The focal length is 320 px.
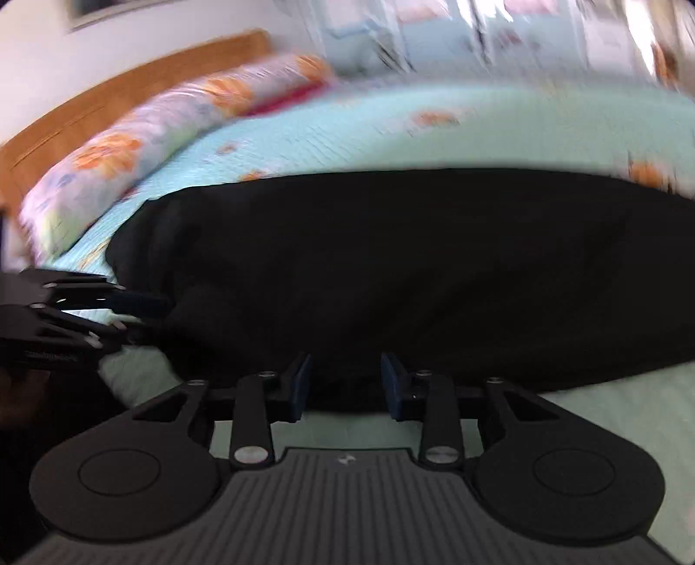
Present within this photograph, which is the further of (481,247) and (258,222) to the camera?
(258,222)

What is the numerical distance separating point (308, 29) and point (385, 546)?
2990 mm

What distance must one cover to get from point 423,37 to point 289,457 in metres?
2.66

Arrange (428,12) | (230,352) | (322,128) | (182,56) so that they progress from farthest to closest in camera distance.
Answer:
1. (428,12)
2. (182,56)
3. (322,128)
4. (230,352)

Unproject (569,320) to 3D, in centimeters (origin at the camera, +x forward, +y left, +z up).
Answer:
(12.7, -10.4, -1.7)

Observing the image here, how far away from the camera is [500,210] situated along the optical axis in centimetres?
19.6

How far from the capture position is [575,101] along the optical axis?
43.0 cm

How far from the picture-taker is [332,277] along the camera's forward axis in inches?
7.86

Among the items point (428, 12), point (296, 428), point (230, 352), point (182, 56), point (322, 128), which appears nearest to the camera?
point (296, 428)

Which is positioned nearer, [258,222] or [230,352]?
[230,352]

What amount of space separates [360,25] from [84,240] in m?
2.46

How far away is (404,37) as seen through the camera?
191.1 cm

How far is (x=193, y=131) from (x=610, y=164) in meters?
1.19

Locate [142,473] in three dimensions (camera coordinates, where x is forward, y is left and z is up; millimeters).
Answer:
(44, 39, -35)

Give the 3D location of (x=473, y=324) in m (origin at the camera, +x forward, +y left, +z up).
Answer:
(0.147, -0.059, -0.019)

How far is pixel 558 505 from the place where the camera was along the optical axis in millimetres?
37

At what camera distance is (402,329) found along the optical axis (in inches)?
6.20

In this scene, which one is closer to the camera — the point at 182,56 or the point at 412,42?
the point at 182,56

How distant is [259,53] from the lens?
1.58m

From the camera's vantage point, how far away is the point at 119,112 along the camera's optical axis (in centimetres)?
101.0

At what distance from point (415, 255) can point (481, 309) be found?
5.5 centimetres

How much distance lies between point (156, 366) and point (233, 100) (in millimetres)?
1217

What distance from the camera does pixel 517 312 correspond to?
0.466ft
